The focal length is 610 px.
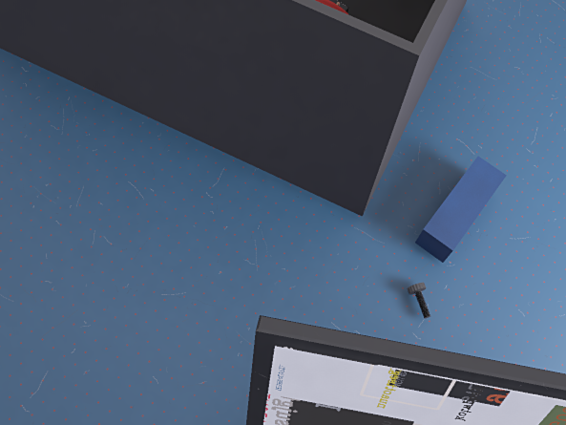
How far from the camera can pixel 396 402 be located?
0.919ft

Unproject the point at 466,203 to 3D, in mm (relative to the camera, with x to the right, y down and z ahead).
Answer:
(148, -7, 481)

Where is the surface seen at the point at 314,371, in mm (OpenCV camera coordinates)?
(14, 70, 272)

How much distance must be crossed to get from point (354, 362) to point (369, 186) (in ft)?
0.707

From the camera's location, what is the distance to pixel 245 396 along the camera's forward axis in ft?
1.491

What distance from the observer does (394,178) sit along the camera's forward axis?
0.524 meters

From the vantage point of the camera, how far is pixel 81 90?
0.552m

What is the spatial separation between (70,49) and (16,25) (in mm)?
50

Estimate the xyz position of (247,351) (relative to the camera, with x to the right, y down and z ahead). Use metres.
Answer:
(-0.026, 0.105, 0.467)

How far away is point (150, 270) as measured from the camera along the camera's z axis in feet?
1.608

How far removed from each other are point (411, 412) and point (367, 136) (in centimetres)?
18.3

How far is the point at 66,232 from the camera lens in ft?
1.645

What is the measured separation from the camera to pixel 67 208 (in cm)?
50.9

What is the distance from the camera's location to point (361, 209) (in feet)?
1.637

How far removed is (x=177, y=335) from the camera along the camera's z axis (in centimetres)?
47.1

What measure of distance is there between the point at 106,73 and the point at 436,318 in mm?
329
